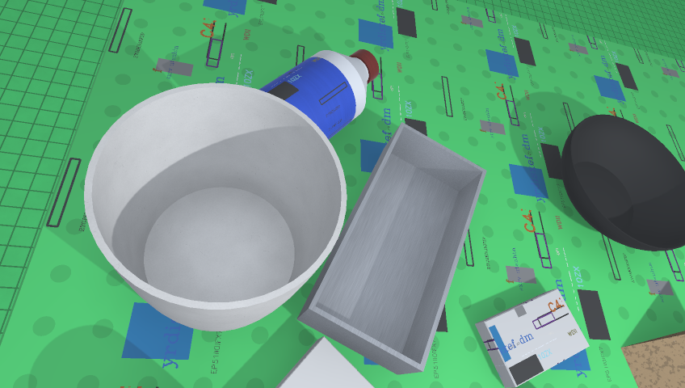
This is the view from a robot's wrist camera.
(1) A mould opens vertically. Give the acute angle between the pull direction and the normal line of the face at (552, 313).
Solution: 0°.
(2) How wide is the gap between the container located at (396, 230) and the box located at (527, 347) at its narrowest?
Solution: 4.7 cm.
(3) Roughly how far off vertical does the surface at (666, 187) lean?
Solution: 34°.
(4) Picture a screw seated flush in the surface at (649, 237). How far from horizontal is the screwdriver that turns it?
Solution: 47°.
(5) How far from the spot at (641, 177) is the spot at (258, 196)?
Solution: 41.0 cm.
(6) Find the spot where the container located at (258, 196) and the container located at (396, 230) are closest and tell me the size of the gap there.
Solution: 1.2 cm.
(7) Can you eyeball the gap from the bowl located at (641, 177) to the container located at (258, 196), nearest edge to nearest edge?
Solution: 25.3 cm.
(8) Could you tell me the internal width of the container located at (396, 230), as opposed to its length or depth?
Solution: 7.7 cm.
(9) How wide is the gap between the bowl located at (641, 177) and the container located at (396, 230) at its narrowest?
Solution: 9.4 cm.
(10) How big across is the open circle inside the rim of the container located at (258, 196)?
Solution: 11.7 cm.
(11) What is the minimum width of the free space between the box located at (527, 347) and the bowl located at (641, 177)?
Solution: 7.4 cm.
